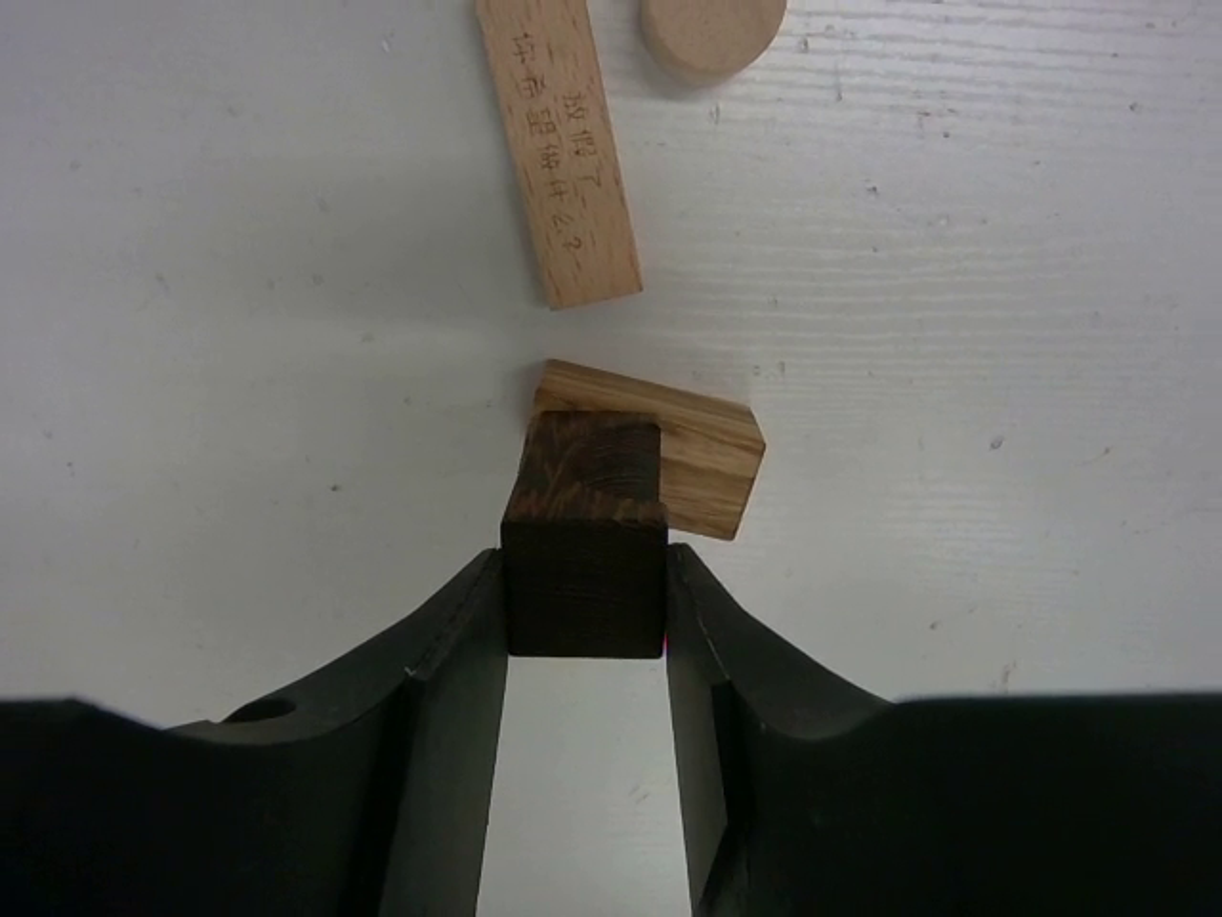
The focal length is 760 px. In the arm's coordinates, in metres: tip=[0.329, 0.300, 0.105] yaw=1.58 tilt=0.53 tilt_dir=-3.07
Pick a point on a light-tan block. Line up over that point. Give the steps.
Light-tan block: at (697, 459)
Spot straight below the gripper: (588, 561)
Error right in the picture ≈ 0.025 m
Error up in the picture ≈ 0.005 m
Picture right, in the arm's axes = (cos(yaw), sin(yaw)) = (cos(1.58), sin(1.58)) = (-0.009, 1.000)
Picture up, in the arm's axes = (-sin(yaw), cos(yaw)) = (-1.000, -0.009)
Move = error right · picture right + error up · picture up = 0.025 · (-0.009, 1.000) + 0.005 · (-1.000, -0.009) = (-0.005, 0.025) m
Target = tip + move = (0.329, 0.300) + (-0.005, 0.025) = (0.324, 0.325) m
Length of the move = √((-0.005)² + 0.025²) = 0.025 m
Lined up before moving (within 0.02 m)? 0.025 ≥ 0.02, so no
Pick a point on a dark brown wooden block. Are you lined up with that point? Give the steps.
Dark brown wooden block: at (585, 545)
Spot straight below the gripper: (588, 561)
Error right in the picture ≈ 0.001 m
Error up in the picture ≈ 0.009 m
Picture right, in the arm's axes = (cos(yaw), sin(yaw)) = (cos(1.58), sin(1.58)) = (-0.009, 1.000)
Picture up, in the arm's axes = (-sin(yaw), cos(yaw)) = (-1.000, -0.009)
Move = error right · picture right + error up · picture up = 0.001 · (-0.009, 1.000) + 0.009 · (-1.000, -0.009) = (-0.009, 0.001) m
Target = tip + move = (0.329, 0.300) + (-0.009, 0.001) = (0.320, 0.301) m
Length of the move = √((-0.009)² + 0.001²) = 0.009 m
Lined up (within 0.02 m)? 0.009 < 0.02, so yes
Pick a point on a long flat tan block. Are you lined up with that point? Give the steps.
Long flat tan block: at (556, 144)
Spot straight below the gripper: (588, 561)
Error right in the picture ≈ -0.009 m
Error up in the picture ≈ 0.080 m
Picture right, in the arm's axes = (cos(yaw), sin(yaw)) = (cos(1.58), sin(1.58)) = (-0.009, 1.000)
Picture up, in the arm's axes = (-sin(yaw), cos(yaw)) = (-1.000, -0.009)
Move = error right · picture right + error up · picture up = -0.009 · (-0.009, 1.000) + 0.080 · (-1.000, -0.009) = (-0.080, -0.010) m
Target = tip + move = (0.329, 0.300) + (-0.080, -0.010) = (0.249, 0.290) m
Length of the move = √((-0.080)² + (-0.010)²) = 0.081 m
Lined up (within 0.02 m)? 0.081 ≥ 0.02, so no
